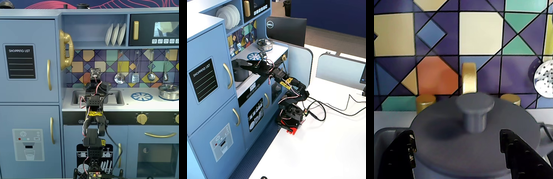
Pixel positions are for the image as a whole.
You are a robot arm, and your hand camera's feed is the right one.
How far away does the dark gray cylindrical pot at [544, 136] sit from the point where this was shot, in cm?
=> It's roughly 20.3 cm from the lens.
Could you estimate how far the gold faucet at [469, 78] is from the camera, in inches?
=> Estimated at 10.5 in.
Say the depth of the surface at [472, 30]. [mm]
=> 321 mm.
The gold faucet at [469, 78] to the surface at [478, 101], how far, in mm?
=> The distance is about 89 mm.
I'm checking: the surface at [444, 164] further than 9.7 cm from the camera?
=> Yes.
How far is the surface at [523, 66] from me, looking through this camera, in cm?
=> I'd say 34.4 cm.
